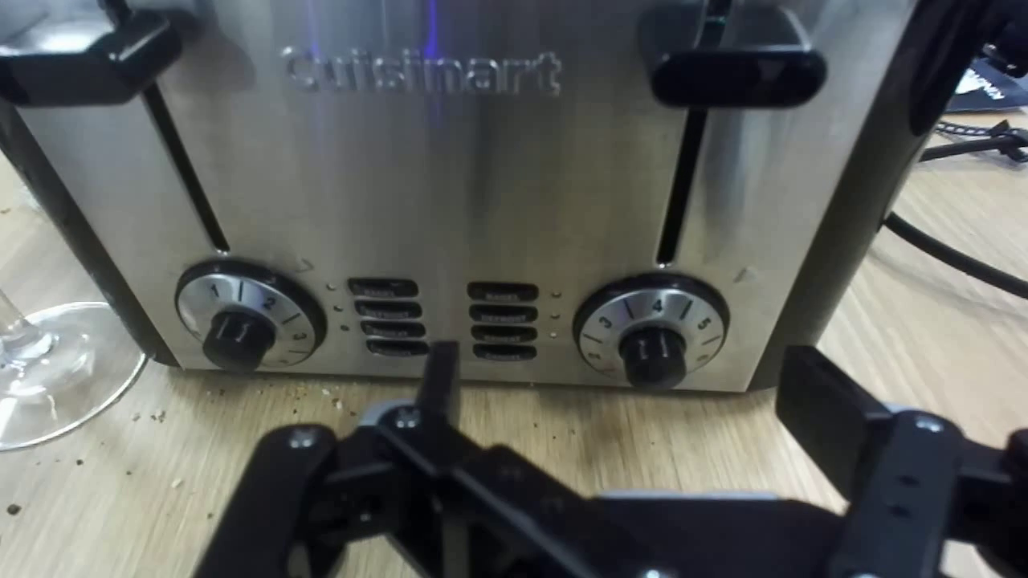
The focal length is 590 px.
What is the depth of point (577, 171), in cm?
15.8
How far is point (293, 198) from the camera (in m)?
0.17
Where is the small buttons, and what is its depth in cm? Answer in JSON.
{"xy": [503, 313], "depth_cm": 19.9}
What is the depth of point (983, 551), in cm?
11.6
